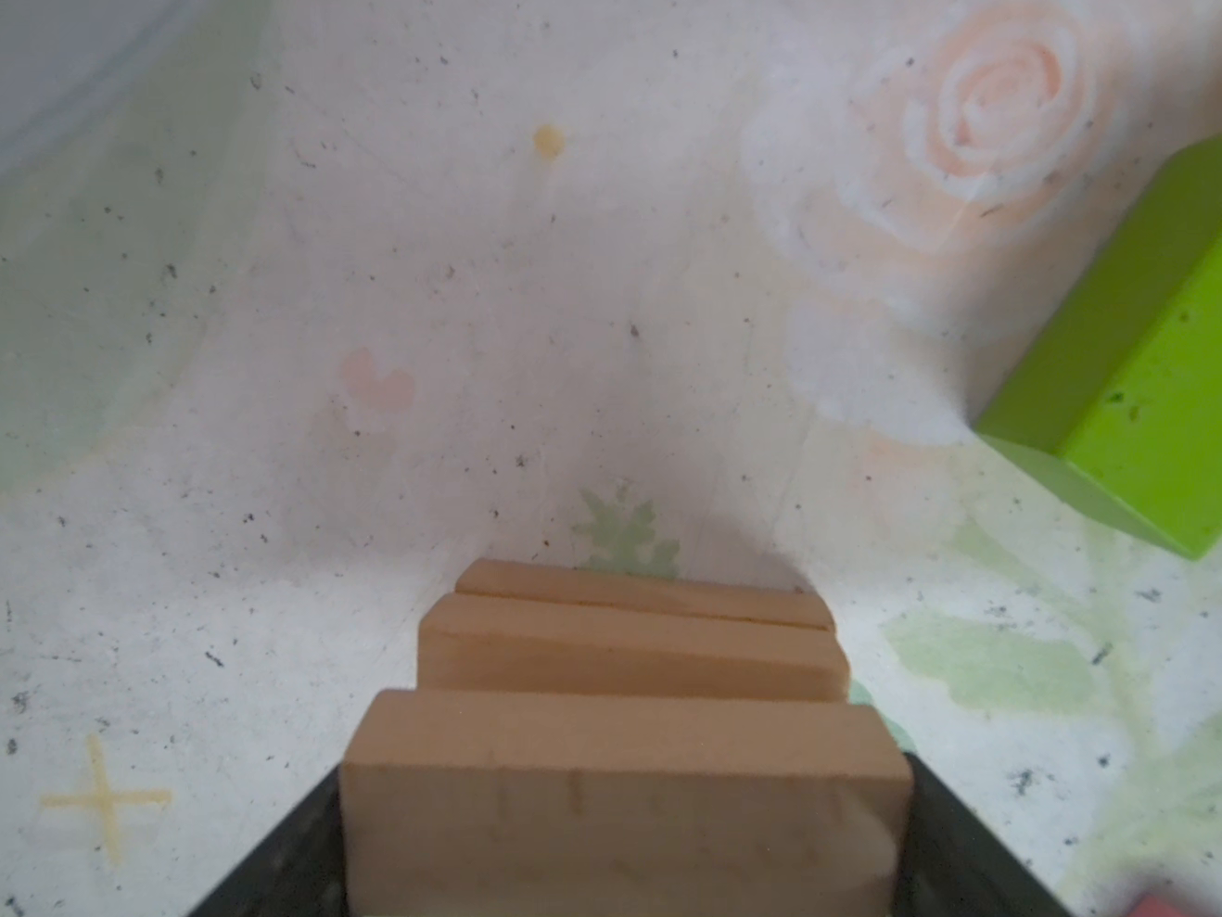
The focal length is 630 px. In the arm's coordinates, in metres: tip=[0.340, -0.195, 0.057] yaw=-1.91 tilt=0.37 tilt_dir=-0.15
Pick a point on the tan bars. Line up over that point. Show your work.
Tan bars: at (626, 808)
Spot straight below the gripper: (625, 801)
Error right in the picture ~ 0.001 m
Error up in the picture ~ 0.008 m
Picture right, in the arm's axes = (cos(yaw), sin(yaw)) = (cos(-1.91), sin(-1.91)) = (-0.333, -0.943)
Picture up, in the arm's axes = (-sin(yaw), cos(yaw)) = (0.943, -0.333)
Move = error right * picture right + error up * picture up = 0.001 * (-0.333, -0.943) + 0.008 * (0.943, -0.333) = (0.007, -0.004) m
Target = tip + move = (0.340, -0.195) + (0.007, -0.004) = (0.347, -0.199) m
Distance to move = sqrt(0.007**2 + (-0.004)**2) = 0.008 m
Lined up to begin with (within 0.02 m)? 0.008 < 0.02, so yes
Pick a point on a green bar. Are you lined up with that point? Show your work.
Green bar: at (1216, 328)
Spot straight below the gripper: (625, 801)
Error right in the picture ~ 0.089 m
Error up in the picture ~ 0.066 m
Picture right, in the arm's axes = (cos(yaw), sin(yaw)) = (cos(-1.91), sin(-1.91)) = (-0.333, -0.943)
Picture up, in the arm's axes = (-sin(yaw), cos(yaw)) = (0.943, -0.333)
Move = error right * picture right + error up * picture up = 0.089 * (-0.333, -0.943) + 0.066 * (0.943, -0.333) = (0.033, -0.106) m
Target = tip + move = (0.340, -0.195) + (0.033, -0.106) = (0.373, -0.301) m
Distance to move = sqrt(0.033**2 + (-0.106)**2) = 0.111 m
Lined up (within 0.02 m)? 0.111 >= 0.02, so no
